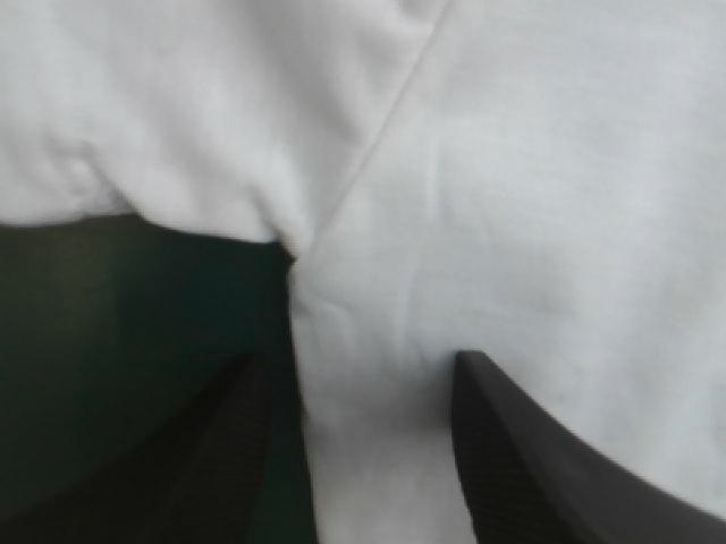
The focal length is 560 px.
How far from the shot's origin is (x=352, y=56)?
0.108 meters

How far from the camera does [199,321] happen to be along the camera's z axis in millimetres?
120

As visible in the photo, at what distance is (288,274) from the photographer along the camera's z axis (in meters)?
0.118

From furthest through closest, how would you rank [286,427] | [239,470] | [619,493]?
1. [286,427]
2. [239,470]
3. [619,493]

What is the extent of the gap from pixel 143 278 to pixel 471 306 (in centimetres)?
7.0

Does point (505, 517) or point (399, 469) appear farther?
point (399, 469)

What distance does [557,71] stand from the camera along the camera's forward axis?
11.1 cm

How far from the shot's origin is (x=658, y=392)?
0.424 feet

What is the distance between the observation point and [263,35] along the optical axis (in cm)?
10.7

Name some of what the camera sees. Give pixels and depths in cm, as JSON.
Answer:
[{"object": "shirt", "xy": [509, 171], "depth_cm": 11.5}, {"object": "teal-green cover", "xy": [112, 339], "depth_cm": 11.9}]

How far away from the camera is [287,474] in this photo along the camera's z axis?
130mm

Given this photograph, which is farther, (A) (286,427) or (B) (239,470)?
(A) (286,427)

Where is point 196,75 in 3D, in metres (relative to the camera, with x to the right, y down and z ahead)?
(-0.031, -0.032, 0.108)

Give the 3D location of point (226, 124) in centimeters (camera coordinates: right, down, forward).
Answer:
(-2.6, -2.4, 11.0)

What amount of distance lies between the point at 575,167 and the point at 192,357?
90mm

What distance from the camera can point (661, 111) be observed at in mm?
114

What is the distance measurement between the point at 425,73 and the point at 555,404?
0.079 m

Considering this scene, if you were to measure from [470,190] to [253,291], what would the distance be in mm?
50
